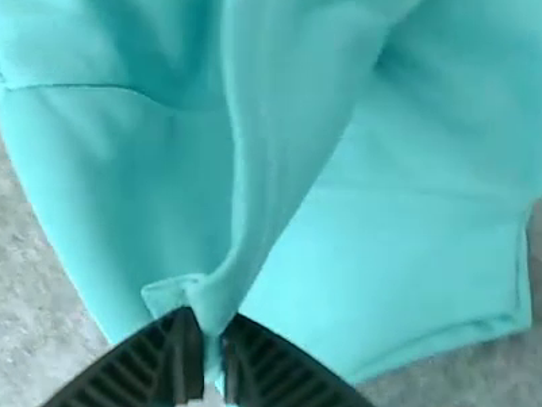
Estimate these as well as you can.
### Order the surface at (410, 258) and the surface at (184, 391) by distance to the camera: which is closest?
the surface at (184, 391)

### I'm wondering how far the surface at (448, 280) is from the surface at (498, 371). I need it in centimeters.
about 5.1 cm

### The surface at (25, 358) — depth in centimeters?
about 23.0 cm

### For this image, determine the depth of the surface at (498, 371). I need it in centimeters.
about 23.0 cm

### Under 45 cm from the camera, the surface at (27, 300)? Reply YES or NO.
YES

